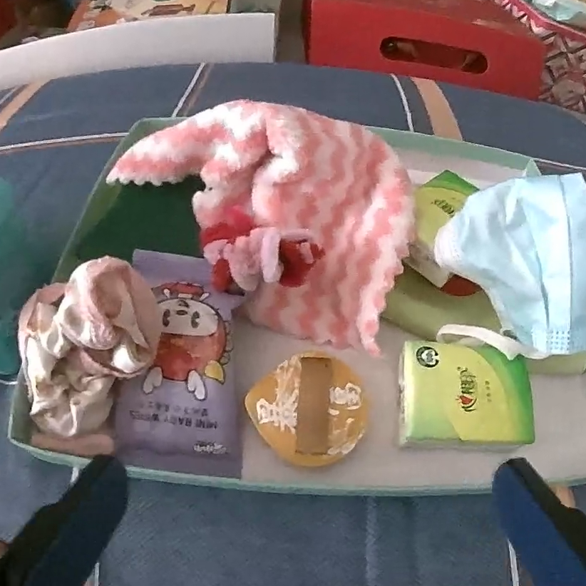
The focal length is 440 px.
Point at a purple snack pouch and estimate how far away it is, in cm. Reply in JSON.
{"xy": [177, 415], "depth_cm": 18.2}
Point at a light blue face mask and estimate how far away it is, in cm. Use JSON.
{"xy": [521, 238], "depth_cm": 17.7}
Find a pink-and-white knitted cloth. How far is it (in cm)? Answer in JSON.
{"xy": [296, 167], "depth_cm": 18.3}
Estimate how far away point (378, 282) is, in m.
0.195
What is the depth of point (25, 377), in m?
0.163
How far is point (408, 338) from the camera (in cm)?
22.6
